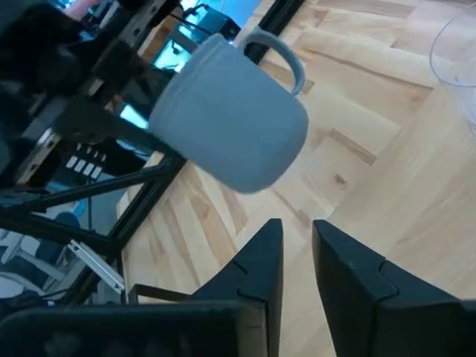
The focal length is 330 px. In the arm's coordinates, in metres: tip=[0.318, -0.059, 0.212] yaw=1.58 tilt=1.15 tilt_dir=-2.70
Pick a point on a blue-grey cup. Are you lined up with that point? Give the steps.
Blue-grey cup: pixel (231, 114)
Spot straight below the gripper: (468, 318)
Offset right in the picture ~ -0.057 m
Offset up in the picture ~ 0.102 m
Picture right, in the arm's axes = (cos(yaw), sin(yaw)) = (cos(1.58), sin(1.58)) = (-0.009, 1.000)
Picture up, in the arm's axes = (-sin(yaw), cos(yaw)) = (-1.000, -0.009)
Move = offset right * picture right + offset up * picture up = -0.057 * (-0.009, 1.000) + 0.102 * (-1.000, -0.009) = (-0.101, -0.058) m
Goal = tip + move = (0.318, -0.059) + (-0.101, -0.058) = (0.217, -0.117) m
Distance to move = sqrt((-0.101)**2 + (-0.058)**2) = 0.116 m
Lined up (within 0.02 m)? 0.116 >= 0.02, so no
